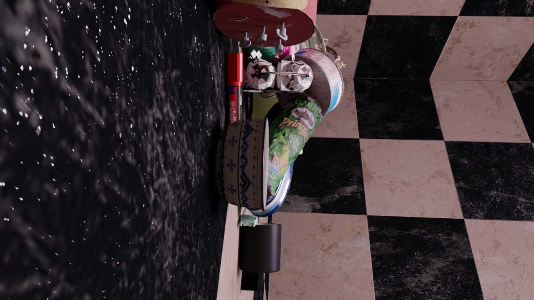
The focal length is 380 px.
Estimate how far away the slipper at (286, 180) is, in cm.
75.0
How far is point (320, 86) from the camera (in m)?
0.691
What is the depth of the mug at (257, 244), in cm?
76.1
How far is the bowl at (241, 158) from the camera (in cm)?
47.0
